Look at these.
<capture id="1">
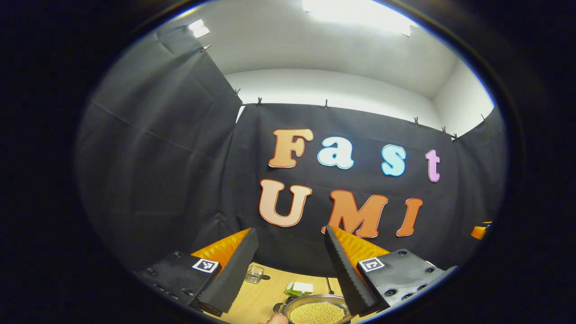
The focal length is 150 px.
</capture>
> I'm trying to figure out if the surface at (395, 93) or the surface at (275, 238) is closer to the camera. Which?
The closer one is the surface at (275, 238).
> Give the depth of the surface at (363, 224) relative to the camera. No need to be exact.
Estimated at 685 mm.
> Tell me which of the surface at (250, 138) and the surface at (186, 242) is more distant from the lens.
The surface at (250, 138), it's more distant.
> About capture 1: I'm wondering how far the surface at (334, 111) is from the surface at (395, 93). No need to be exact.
approx 2122 mm
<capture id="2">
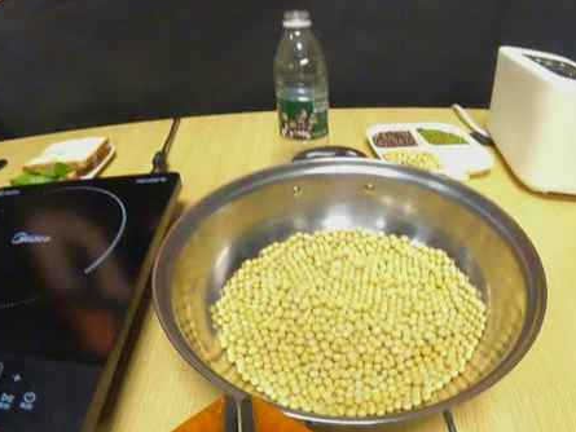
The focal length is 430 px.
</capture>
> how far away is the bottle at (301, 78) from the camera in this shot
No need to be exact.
I'd estimate 418 mm.
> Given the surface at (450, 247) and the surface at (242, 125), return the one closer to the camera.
The surface at (450, 247) is closest.
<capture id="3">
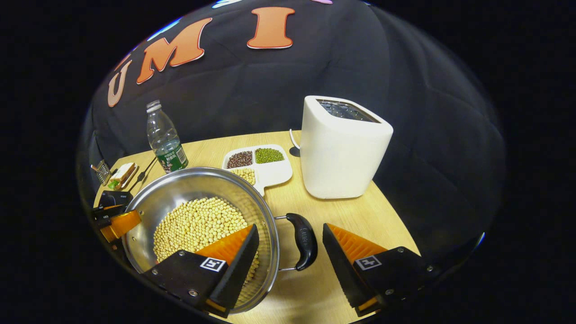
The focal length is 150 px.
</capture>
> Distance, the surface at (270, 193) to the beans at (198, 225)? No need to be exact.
~147 mm
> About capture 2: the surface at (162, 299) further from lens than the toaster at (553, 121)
Nope
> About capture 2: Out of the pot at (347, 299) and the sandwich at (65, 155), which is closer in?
It looks like the pot is nearer.
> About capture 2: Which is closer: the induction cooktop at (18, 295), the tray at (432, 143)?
The induction cooktop is nearer.
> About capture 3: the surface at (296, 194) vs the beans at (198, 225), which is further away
The surface at (296, 194) is farther.
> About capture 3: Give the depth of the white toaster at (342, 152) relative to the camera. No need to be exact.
Close to 179 mm.
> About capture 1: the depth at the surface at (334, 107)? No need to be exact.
I'd say 1073 mm.
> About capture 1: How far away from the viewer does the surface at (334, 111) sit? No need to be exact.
Maybe 1050 mm.
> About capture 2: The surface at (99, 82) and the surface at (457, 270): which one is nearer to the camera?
The surface at (457, 270) is closest.
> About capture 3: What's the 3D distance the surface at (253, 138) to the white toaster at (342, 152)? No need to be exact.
Somewhere around 342 mm.
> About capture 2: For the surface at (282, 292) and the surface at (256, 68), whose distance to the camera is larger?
The surface at (256, 68) is further.
